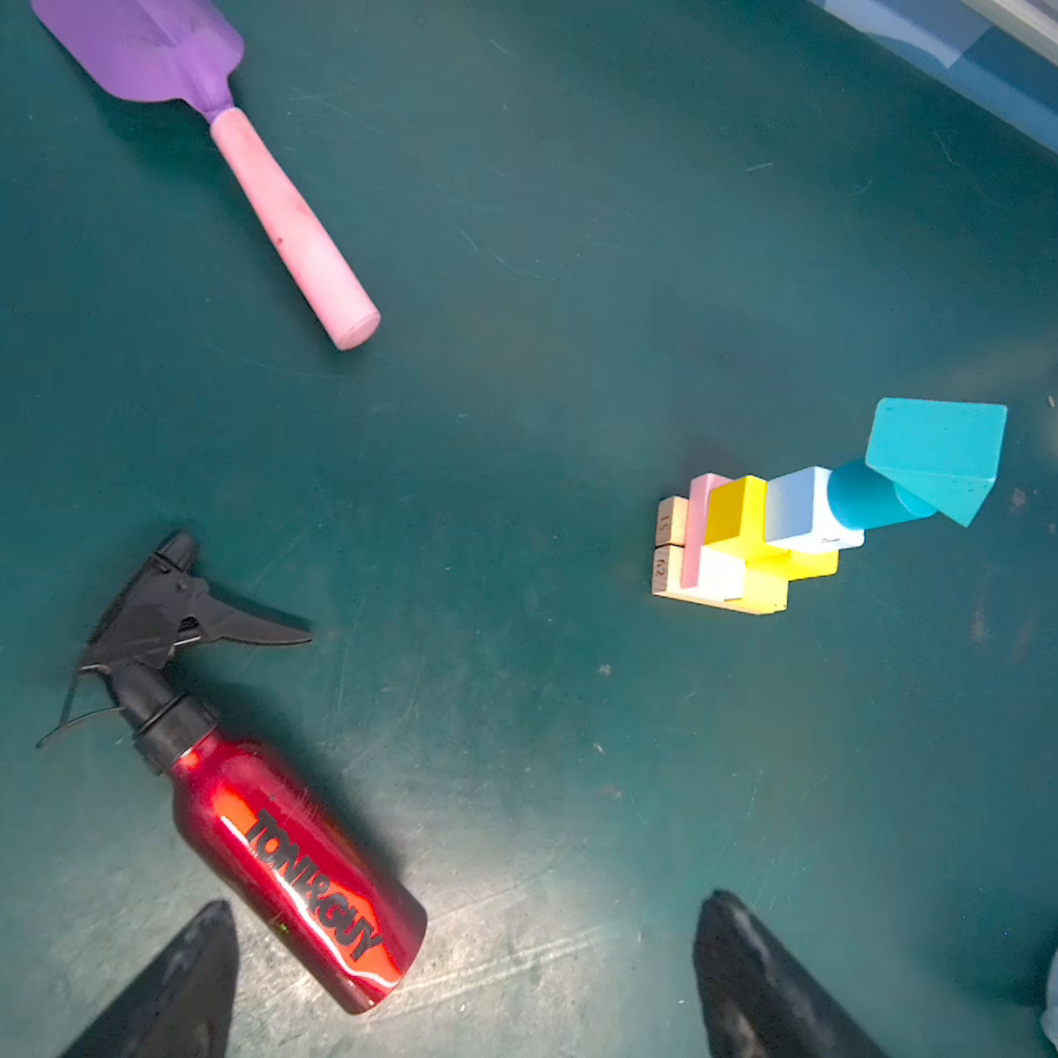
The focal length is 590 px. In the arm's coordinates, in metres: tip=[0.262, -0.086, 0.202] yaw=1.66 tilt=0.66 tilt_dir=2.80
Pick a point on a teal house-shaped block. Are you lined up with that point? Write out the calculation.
Teal house-shaped block: at (938, 451)
Spot straight below the gripper: (330, 758)
Offset right in the picture ≈ 0.200 m
Offset up in the picture ≈ 0.113 m
Picture right, in the arm's axes = (cos(yaw), sin(yaw)) = (cos(1.66), sin(1.66)) = (-0.089, 0.996)
Picture up, in the arm's axes = (-sin(yaw), cos(yaw)) = (-0.996, -0.089)
Move = offset right × picture right + offset up × picture up = 0.200 × (-0.089, 0.996) + 0.113 × (-0.996, -0.089) = (-0.130, 0.189) m
New position = tip + move = (0.262, -0.086) + (-0.130, 0.189) = (0.132, 0.103) m
Length of the move = √((-0.130)² + 0.189²) = 0.229 m
Lined up (within 0.02 m)? 0.229 ≥ 0.02, so no
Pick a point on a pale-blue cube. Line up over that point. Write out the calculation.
Pale-blue cube: at (806, 509)
Spot straight below the gripper: (330, 758)
Offset right in the picture ≈ 0.198 m
Offset up in the picture ≈ 0.105 m
Picture right, in the arm's axes = (cos(yaw), sin(yaw)) = (cos(1.66), sin(1.66)) = (-0.089, 0.996)
Picture up, in the arm's axes = (-sin(yaw), cos(yaw)) = (-0.996, -0.089)
Move = offset right × picture right + offset up × picture up = 0.198 × (-0.089, 0.996) + 0.105 × (-0.996, -0.089) = (-0.122, 0.188) m
New position = tip + move = (0.262, -0.086) + (-0.122, 0.188) = (0.140, 0.102) m
Length of the move = √((-0.122)² + 0.188²) = 0.224 m
Lined up before the move (within 0.02 m)? 0.224 ≥ 0.02, so no
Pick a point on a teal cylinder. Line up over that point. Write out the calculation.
Teal cylinder: at (868, 495)
Spot straight below the gripper: (330, 758)
Offset right in the picture ≈ 0.202 m
Offset up in the picture ≈ 0.104 m
Picture right, in the arm's axes = (cos(yaw), sin(yaw)) = (cos(1.66), sin(1.66)) = (-0.089, 0.996)
Picture up, in the arm's axes = (-sin(yaw), cos(yaw)) = (-0.996, -0.089)
Move = offset right × picture right + offset up × picture up = 0.202 × (-0.089, 0.996) + 0.104 × (-0.996, -0.089) = (-0.122, 0.192) m
New position = tip + move = (0.262, -0.086) + (-0.122, 0.192) = (0.140, 0.106) m
Length of the move = √((-0.122)² + 0.192²) = 0.227 m
Lined up before the move (within 0.02 m)? 0.227 ≥ 0.02, so no
